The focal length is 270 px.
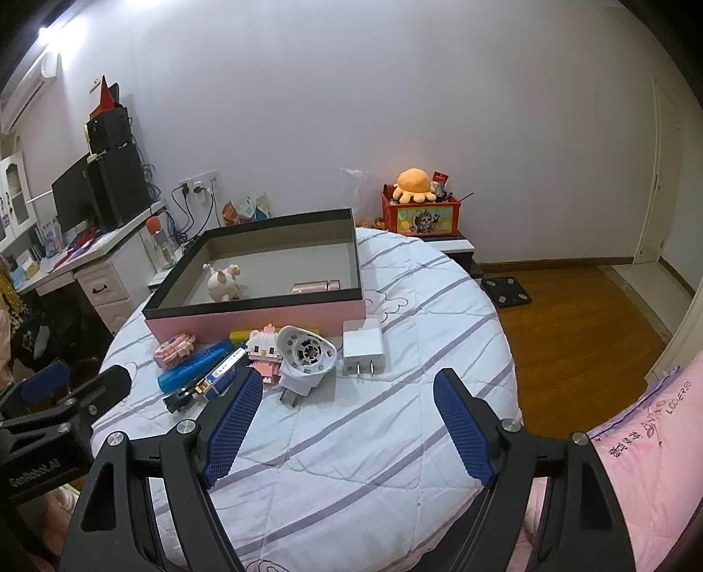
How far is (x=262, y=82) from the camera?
2.844 ft

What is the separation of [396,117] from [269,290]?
1.090m

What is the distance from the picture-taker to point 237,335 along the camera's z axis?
0.934ft

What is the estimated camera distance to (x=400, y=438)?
194mm

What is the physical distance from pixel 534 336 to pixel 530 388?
0.331 m

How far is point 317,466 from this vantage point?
18.2 cm

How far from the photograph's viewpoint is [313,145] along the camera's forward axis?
42.55 inches

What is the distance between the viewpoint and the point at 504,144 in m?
1.062

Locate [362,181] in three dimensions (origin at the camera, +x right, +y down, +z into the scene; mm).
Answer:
(68, -513, 1079)

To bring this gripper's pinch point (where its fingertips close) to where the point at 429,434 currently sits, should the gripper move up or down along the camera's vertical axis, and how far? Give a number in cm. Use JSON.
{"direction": "down", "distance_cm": 7.0}

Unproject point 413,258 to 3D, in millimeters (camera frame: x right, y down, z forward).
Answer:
(102, -65, 402)

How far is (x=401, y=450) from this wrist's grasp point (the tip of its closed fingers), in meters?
0.106

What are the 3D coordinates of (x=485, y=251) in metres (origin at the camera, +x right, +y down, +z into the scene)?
(0.841, -0.301, 1.464)

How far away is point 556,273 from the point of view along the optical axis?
1519mm

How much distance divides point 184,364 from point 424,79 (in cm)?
135.9

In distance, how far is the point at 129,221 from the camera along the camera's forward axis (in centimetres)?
91.6

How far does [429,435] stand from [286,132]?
1.255m

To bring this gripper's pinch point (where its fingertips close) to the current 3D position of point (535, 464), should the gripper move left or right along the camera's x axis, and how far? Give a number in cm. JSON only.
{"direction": "right", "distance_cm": 5.1}

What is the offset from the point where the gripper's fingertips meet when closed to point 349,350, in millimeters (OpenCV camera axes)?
(2, 10, 125)

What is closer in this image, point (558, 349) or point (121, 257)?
point (121, 257)

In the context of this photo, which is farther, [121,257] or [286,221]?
[121,257]

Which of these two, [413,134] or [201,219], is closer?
[413,134]

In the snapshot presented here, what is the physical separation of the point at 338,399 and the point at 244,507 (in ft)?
0.420

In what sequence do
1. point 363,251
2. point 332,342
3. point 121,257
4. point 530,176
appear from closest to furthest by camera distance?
point 332,342, point 363,251, point 121,257, point 530,176

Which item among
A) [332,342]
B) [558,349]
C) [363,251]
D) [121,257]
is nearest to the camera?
[332,342]

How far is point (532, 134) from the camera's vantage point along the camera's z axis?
1.009 metres

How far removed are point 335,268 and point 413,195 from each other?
2.710ft
